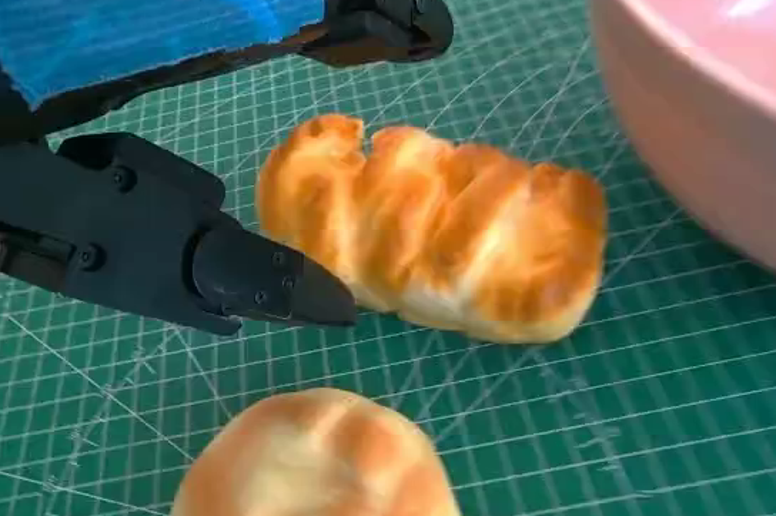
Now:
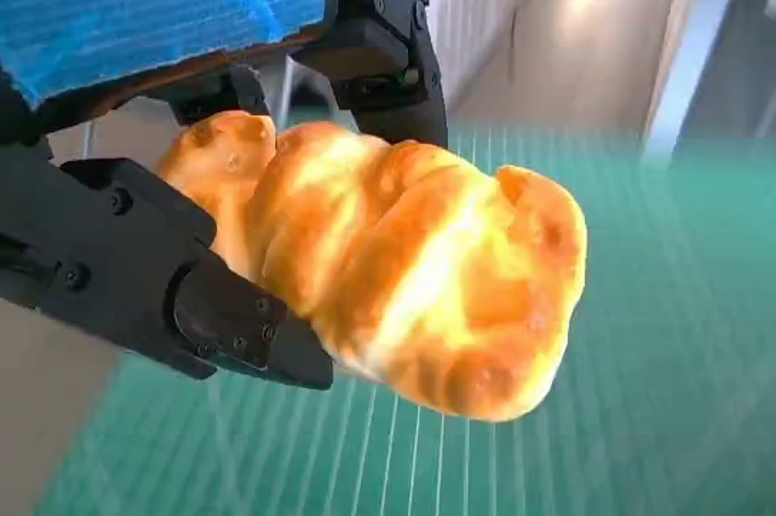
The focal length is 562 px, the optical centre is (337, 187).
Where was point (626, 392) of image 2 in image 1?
[497, 69]
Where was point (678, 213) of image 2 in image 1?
out of view
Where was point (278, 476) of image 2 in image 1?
hidden
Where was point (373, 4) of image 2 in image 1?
on the gripper
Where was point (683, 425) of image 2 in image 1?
[548, 77]
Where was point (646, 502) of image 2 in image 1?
[525, 144]
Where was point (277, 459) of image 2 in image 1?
hidden
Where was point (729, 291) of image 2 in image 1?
out of view
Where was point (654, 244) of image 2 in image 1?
out of view
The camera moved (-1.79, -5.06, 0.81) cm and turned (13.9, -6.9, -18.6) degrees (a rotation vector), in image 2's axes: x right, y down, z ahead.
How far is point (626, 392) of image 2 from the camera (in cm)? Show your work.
Same point in image 1: (497, 69)
Lens distortion: small
Corrected for the turn = (497, 69) rotated by (-13.9, 6.9, 18.6) degrees = (579, 273)
Shift in y = 273 - 392 = -119 px
Pixels from centre = 273 - 187 = 86 px
Depth = (focal length · move down - pixels from centre · move ahead) / shift = (562 · (-5.06) - 86 · 0.81) / (-119) = (-2843.72 - 69.66) / (-119) = -2913.38 / (-119) = 24.5 cm
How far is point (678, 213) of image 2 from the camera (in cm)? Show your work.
Same point in image 1: out of view, so can't triangulate
Depth by eye ≈ 32.8 cm
